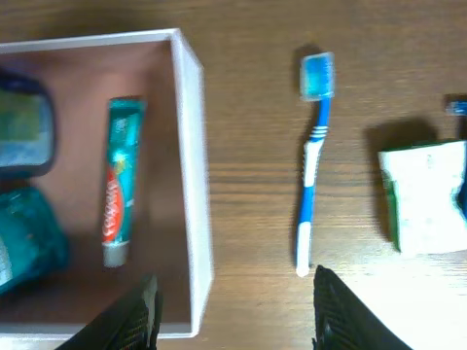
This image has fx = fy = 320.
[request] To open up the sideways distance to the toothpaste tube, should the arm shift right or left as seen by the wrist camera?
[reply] Right.
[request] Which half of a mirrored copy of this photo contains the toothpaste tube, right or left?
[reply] Right.
